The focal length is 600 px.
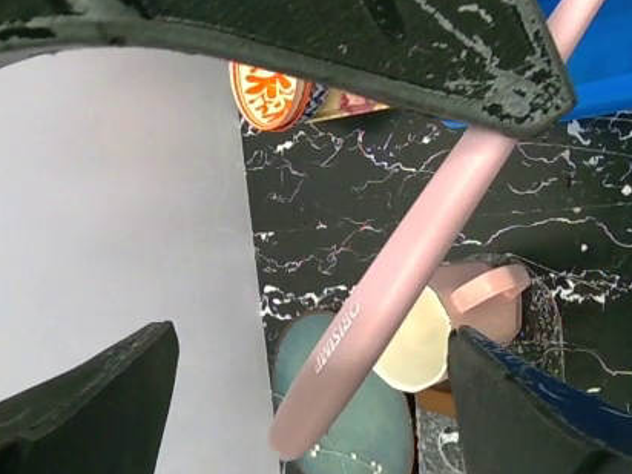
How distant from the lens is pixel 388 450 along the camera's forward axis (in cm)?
57.2

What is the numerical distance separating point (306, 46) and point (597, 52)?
36.2 cm

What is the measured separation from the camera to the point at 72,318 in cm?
59.6

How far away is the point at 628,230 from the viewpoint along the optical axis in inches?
15.46

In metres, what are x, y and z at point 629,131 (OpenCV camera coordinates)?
(0.203, -0.068, 0.387)

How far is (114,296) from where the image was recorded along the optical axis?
625 mm

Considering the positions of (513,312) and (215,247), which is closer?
(513,312)

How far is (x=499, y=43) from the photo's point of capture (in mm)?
105

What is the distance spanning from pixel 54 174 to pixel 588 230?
1.599 feet

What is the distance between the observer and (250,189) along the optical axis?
72.7 centimetres

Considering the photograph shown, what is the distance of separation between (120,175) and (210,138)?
0.396 feet

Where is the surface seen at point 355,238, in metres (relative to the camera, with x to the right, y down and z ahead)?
(0.039, 0.002, 0.596)

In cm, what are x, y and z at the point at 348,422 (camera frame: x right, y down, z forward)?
(3.4, 19.4, 61.6)

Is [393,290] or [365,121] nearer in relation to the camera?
[393,290]

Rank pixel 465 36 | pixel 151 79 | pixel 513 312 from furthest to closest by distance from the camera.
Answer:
1. pixel 151 79
2. pixel 513 312
3. pixel 465 36

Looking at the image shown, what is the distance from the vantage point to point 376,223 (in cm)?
57.1

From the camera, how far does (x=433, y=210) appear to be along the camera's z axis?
4.63 inches

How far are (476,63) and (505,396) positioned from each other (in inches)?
2.28

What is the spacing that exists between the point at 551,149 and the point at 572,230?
60 mm

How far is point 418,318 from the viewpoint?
15.30 inches

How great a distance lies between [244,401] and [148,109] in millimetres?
356

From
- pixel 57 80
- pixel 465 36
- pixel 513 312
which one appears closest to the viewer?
pixel 465 36

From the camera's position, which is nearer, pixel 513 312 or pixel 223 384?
pixel 513 312
